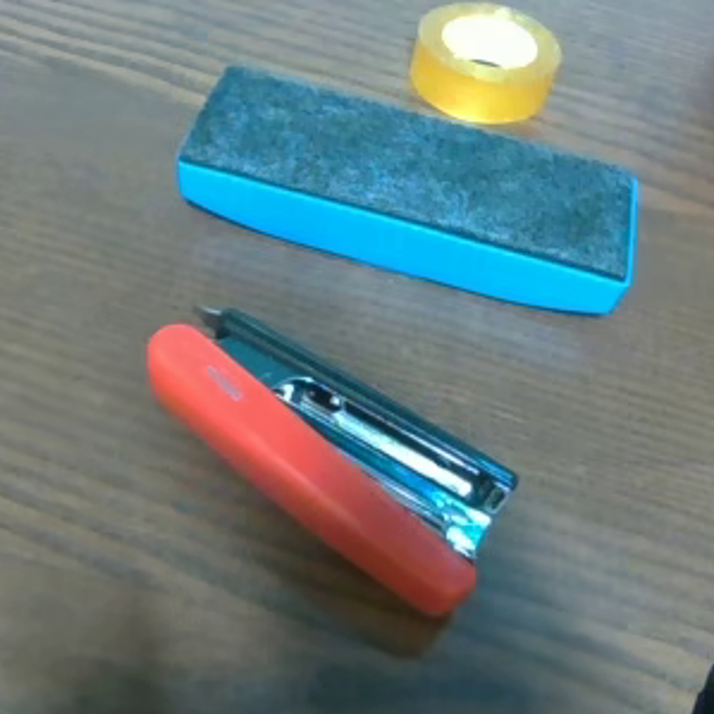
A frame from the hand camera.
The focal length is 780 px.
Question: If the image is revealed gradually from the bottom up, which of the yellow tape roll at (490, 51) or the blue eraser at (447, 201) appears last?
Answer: the yellow tape roll

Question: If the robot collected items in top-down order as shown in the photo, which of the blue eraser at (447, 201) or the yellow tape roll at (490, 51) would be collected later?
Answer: the blue eraser

